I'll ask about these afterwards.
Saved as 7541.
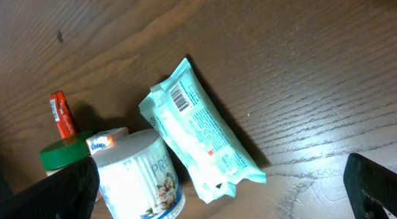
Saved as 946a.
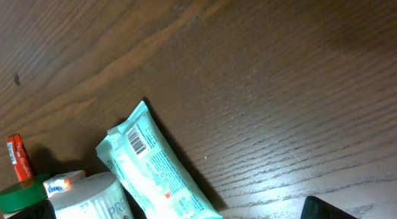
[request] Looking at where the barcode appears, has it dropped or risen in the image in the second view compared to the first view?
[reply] dropped
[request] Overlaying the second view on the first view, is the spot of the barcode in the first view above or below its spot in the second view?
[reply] above
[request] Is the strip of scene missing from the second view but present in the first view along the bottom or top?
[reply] bottom
